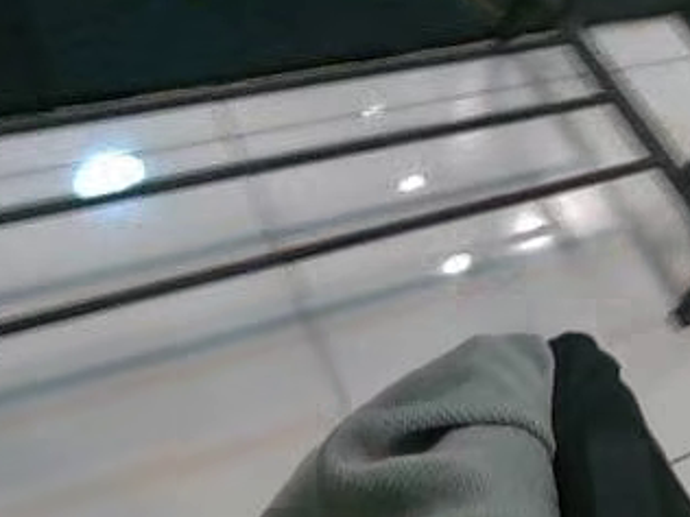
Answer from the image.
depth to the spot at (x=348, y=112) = 1.08 m
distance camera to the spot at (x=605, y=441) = 0.08 m
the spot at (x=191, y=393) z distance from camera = 0.85 m
